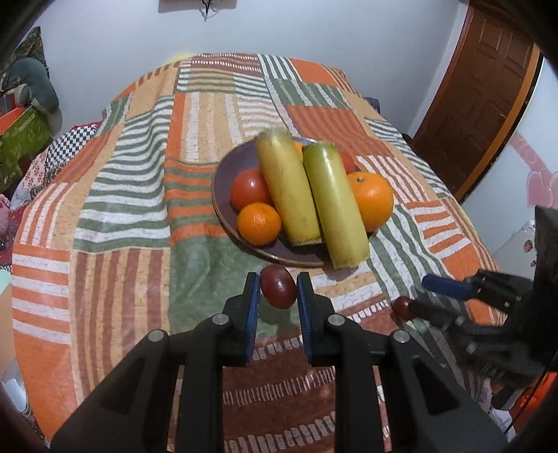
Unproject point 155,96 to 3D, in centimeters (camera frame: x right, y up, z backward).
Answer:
(-24.0, 25.0, -30.7)

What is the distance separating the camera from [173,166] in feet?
0.722

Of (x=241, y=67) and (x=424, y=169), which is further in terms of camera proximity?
(x=241, y=67)

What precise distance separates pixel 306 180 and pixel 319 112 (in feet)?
0.977

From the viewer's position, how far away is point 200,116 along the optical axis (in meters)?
0.295

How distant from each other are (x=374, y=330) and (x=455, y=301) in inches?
4.55

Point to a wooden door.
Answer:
(477,90)

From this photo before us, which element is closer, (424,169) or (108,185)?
(108,185)

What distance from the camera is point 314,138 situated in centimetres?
33.2

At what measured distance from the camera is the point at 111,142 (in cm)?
26.4

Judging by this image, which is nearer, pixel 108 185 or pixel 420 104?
pixel 108 185

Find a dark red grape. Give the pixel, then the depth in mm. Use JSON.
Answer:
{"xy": [278, 286], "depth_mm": 113}

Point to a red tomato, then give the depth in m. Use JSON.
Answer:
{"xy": [249, 188], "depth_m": 0.191}

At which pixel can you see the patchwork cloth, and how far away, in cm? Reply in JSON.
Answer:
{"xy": [122, 195], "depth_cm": 20.1}

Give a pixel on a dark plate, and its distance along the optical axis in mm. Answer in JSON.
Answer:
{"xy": [223, 174], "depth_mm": 227}

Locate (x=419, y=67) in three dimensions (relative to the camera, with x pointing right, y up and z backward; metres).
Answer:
(1.210, 1.376, -1.172)

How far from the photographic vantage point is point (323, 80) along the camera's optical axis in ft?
1.600

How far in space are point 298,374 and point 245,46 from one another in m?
1.356

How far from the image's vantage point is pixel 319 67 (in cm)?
52.9

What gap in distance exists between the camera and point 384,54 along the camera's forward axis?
3.498 ft

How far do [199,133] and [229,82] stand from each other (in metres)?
0.180

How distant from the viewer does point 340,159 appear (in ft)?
0.581
